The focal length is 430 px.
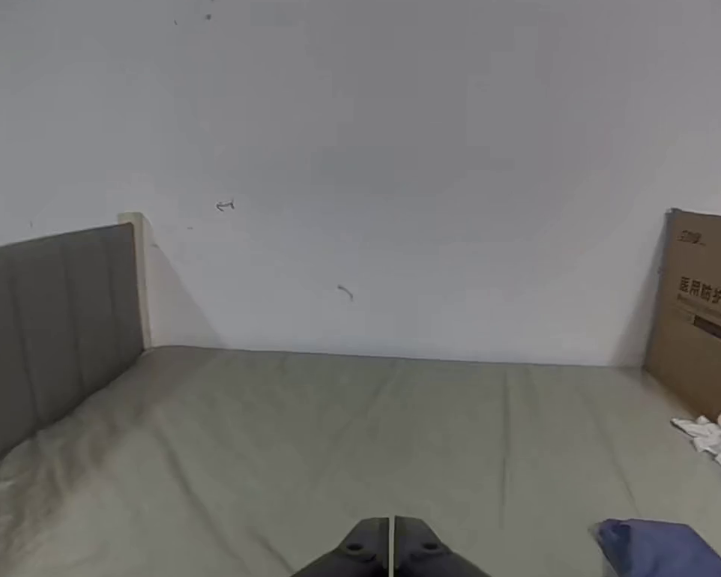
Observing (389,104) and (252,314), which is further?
(252,314)

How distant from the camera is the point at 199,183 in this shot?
3.642 feet

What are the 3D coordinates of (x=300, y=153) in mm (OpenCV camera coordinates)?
(-157, -355, 1082)

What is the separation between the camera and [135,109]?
1.068 m

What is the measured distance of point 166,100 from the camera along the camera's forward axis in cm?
106.4

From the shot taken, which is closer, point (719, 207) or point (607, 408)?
point (607, 408)

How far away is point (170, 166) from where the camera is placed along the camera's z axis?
110.3cm

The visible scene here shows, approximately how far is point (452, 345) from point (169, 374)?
754 millimetres

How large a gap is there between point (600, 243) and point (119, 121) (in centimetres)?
142.0

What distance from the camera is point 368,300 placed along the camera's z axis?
3.766ft

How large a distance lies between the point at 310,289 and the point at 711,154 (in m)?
1.293

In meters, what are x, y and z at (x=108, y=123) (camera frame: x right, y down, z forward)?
(-0.744, -0.503, 1.075)

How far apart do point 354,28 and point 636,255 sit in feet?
3.303

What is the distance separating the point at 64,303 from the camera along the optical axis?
0.779 m

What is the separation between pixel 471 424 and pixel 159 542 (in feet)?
1.933

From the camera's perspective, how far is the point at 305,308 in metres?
1.163

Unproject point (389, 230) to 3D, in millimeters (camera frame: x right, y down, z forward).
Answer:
(74, -153, 1110)

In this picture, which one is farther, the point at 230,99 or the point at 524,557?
the point at 230,99

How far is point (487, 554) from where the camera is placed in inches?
17.25

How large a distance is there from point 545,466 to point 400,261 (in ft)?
2.132

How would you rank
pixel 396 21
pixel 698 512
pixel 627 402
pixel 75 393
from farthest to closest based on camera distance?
1. pixel 396 21
2. pixel 627 402
3. pixel 75 393
4. pixel 698 512

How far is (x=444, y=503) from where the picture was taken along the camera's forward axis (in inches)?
21.34

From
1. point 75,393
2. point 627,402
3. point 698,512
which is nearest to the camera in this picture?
point 698,512
